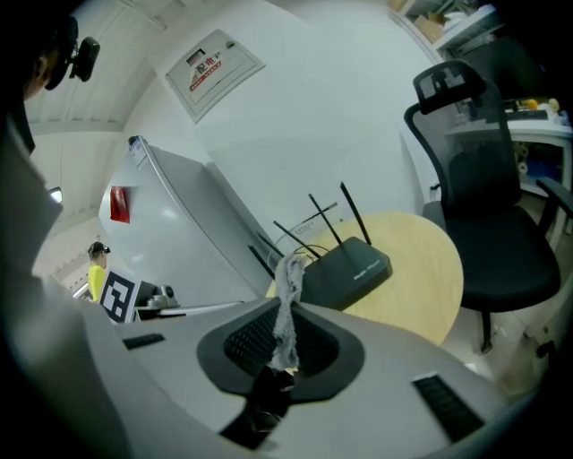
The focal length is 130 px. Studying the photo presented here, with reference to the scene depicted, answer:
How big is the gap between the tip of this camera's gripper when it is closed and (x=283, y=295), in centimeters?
0.7

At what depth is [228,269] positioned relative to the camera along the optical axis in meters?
0.464

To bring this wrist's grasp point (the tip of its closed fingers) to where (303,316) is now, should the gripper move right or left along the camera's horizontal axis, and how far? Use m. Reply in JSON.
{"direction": "right", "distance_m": 0.019}

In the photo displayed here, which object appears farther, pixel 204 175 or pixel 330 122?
pixel 204 175

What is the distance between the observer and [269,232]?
0.755 metres

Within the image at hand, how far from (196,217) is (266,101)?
2.115 feet

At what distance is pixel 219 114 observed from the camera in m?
0.563

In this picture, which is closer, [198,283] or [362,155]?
[198,283]

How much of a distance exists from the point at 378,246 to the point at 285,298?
0.376 meters

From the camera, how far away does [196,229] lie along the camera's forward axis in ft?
1.422

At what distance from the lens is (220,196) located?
841 millimetres

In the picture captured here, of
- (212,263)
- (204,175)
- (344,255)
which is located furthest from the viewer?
(204,175)

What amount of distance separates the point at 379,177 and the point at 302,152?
1.373 ft

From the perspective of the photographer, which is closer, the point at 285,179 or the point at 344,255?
the point at 344,255

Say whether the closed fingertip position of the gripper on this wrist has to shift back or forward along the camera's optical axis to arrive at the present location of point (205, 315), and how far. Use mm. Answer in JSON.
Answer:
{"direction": "back", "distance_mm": 44}

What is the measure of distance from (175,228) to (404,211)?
3.627ft

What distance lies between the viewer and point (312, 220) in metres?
0.684

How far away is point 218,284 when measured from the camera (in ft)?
1.558

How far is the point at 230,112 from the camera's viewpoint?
558mm

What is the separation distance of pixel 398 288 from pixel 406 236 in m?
0.173

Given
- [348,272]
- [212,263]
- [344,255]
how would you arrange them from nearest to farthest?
[348,272]
[344,255]
[212,263]

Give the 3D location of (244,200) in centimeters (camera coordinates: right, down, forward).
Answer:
(-22.2, -14.3, 70.8)

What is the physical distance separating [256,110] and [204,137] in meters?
0.326

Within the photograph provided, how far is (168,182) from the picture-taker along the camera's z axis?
40.5cm

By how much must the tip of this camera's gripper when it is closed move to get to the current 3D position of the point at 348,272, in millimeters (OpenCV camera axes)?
(157, 57, 189)

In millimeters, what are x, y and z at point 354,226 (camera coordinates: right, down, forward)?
(287, -2, 532)

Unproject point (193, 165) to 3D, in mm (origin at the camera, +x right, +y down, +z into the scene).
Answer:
(-574, -383, 707)
